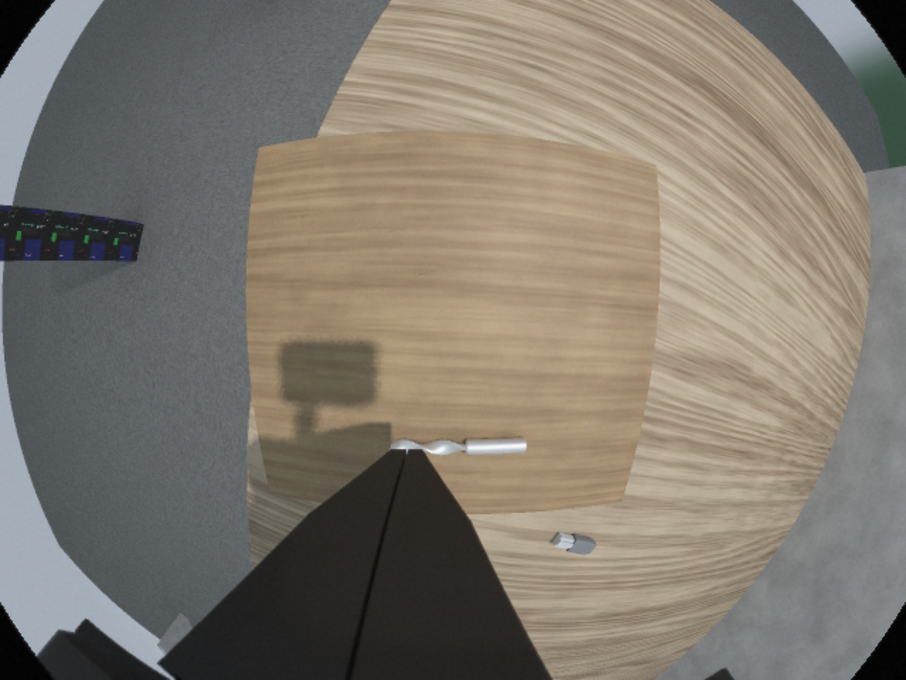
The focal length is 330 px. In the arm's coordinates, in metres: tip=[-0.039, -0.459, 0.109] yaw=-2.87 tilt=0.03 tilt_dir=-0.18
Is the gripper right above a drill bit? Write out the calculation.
Drill bit: at (469, 445)
Where the gripper would land: (421, 399)
Error right in the image ~ 0.032 m
Error up in the image ~ -0.030 m
Image right, in the arm's axes = (cos(yaw), sin(yaw)) = (cos(-2.87), sin(-2.87)) = (-0.963, -0.268)
Image up, in the arm's axes = (-sin(yaw), cos(yaw)) = (0.268, -0.963)
Move = error right * image right + error up * image up = 0.032 * (-0.963, -0.268) + (-0.030) * (0.268, -0.963) = (-0.039, 0.020) m
Target = tip + move = (-0.039, -0.459) + (-0.039, 0.020) = (-0.078, -0.439) m
Distance to move = sqrt((-0.039)**2 + 0.020**2) = 0.044 m
Lined up (within 0.02 m)? 0.044 >= 0.02, so no
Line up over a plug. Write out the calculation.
Plug: at (575, 543)
Where the gripper would land: (421, 399)
Error right in the image ~ 0.126 m
Error up in the image ~ -0.135 m
Image right, in the arm's axes = (cos(yaw), sin(yaw)) = (cos(-2.87), sin(-2.87)) = (-0.963, -0.268)
Image up, in the arm's axes = (-sin(yaw), cos(yaw)) = (0.268, -0.963)
Move = error right * image right + error up * image up = 0.126 * (-0.963, -0.268) + (-0.135) * (0.268, -0.963) = (-0.158, 0.096) m
Target = tip + move = (-0.039, -0.459) + (-0.158, 0.096) = (-0.197, -0.363) m
Distance to move = sqrt((-0.158)**2 + 0.096**2) = 0.185 m
Lined up already (within 0.02 m)? 0.185 >= 0.02, so no
